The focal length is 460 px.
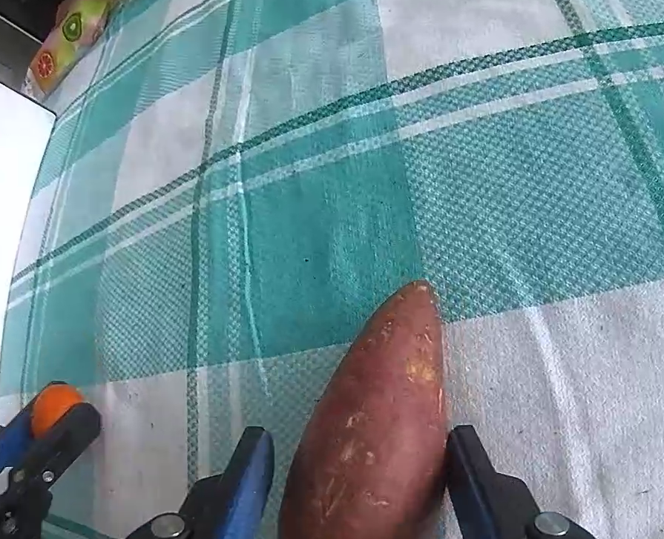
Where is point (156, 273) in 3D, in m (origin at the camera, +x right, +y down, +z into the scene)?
(-0.083, 0.000, 0.204)

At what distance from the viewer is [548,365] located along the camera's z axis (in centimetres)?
11.1

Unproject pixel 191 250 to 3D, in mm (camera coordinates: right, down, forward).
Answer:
(-62, -9, 195)

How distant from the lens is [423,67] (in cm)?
16.6

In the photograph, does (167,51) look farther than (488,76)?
Yes

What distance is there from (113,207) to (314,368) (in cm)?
17.6

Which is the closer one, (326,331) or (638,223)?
(638,223)

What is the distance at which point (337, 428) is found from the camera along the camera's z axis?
0.331 ft

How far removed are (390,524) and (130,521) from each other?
5.50 inches

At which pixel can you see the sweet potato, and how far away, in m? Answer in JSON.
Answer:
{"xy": [369, 457], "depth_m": 0.095}

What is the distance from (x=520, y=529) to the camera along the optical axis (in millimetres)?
69

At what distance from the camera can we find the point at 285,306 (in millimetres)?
160

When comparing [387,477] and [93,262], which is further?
[93,262]

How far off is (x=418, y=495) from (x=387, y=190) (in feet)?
0.332

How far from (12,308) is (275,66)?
27.0cm

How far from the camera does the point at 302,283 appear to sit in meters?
0.160

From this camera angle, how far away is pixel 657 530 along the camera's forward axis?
0.266ft

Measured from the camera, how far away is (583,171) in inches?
4.86
